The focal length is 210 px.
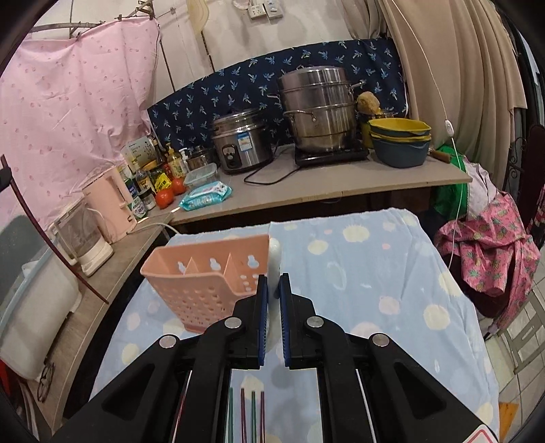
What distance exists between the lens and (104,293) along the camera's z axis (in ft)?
1.282

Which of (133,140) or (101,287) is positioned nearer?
(101,287)

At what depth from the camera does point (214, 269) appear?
1.013ft

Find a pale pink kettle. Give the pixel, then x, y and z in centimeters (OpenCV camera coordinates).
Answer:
[111,201], at (-57.4, -9.7, 57.7)

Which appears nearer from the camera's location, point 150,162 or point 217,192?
point 217,192

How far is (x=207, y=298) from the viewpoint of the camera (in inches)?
9.96

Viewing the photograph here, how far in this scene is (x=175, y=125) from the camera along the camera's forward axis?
1.061 meters

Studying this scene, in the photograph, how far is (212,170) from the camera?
0.834m

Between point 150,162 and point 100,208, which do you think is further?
point 150,162

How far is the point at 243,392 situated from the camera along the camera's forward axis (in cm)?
22.4

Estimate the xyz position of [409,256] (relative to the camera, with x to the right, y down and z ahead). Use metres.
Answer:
(0.265, 0.054, 0.348)

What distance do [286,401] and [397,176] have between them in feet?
2.152

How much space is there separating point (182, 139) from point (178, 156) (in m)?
0.206

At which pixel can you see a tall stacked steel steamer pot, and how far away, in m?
[317,109], 0.624 m

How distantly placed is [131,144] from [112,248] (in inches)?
26.95

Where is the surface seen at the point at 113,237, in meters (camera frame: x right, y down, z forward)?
(-0.585, 0.031, 0.605)

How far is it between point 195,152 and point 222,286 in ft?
3.379

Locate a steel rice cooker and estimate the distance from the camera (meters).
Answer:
[242,143], 0.811 meters

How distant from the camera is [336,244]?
43.1cm

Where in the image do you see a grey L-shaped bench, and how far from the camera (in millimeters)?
(341,191), 568 millimeters

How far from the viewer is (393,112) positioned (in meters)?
0.758
